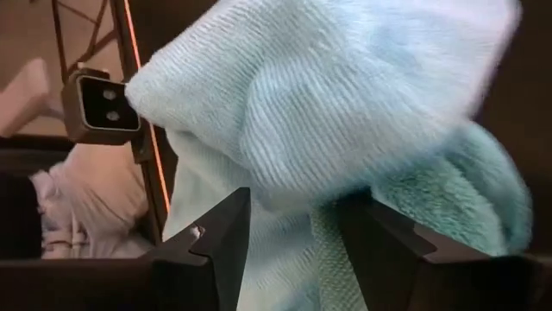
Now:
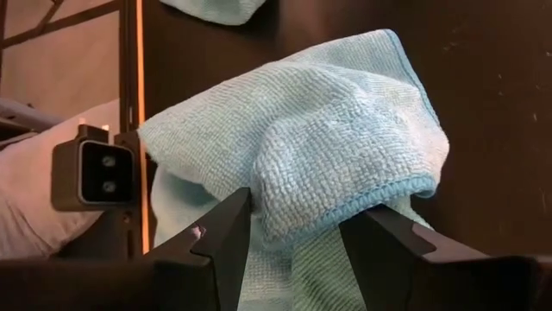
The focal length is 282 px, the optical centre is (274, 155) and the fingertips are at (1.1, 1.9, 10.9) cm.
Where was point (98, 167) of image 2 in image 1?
[100, 99]
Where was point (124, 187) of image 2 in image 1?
[128, 117]
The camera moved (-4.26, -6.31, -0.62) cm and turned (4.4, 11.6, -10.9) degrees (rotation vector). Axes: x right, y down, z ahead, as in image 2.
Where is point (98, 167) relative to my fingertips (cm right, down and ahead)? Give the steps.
Match in image 1: (100, 99)
Lens distortion: small
Corrected for the turn = (100, 99) rotated by (-4.4, -11.6, 10.9) degrees = (28, 72)
Parallax in y = 72 − 167 = -95 px
Pixels from centre = 72 − 155 = -83 px
Depth = (focal length × move down − pixels from centre × move ahead) ÷ parallax = (282 × (-6.31) − (-83) × (-0.62)) ÷ (-95) = (-1779.42 − 51.46) ÷ (-95) = -1830.88 ÷ (-95) = 19.3 cm
Right of the camera ≈ -12.2 cm
Down from the camera ≈ 0.8 cm
From the fingertips = (right, down, depth) − fingertips = (-12.2, 0.8, 19.3) − (1.1, 1.9, 10.9) = (-13.3, -1.1, 8.4) cm
Between the fingers? no
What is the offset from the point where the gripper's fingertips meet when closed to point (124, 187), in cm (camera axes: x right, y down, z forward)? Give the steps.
Match in image 1: (128, 117)
Lens distortion: small
Corrected for the turn = (128, 117) rotated by (-4.4, -11.6, 10.9) degrees = (58, 99)
Parallax in y = 99 − 187 = -88 px
Pixels from centre = 99 − 155 = -56 px
Depth = (focal length × move down − pixels from centre × move ahead) ÷ parallax = (282 × (-6.31) − (-56) × (-0.62)) ÷ (-88) = (-1779.42 − 34.72) ÷ (-88) = -1814.14 ÷ (-88) = 20.6 cm
Right of the camera = (x − centre x) × depth ÷ focal length = (124 − 274) × 20.6 ÷ 282 = -11.0 cm
Down from the camera = (y − centre y) × depth ÷ focal length = (187 − 155) × 20.6 ÷ 282 = 2.3 cm
From the fingertips = (right, down, depth) − fingertips = (-11.0, 2.3, 20.6) − (1.1, 1.9, 10.9) = (-12.1, 0.4, 9.7) cm
Between the fingers? no
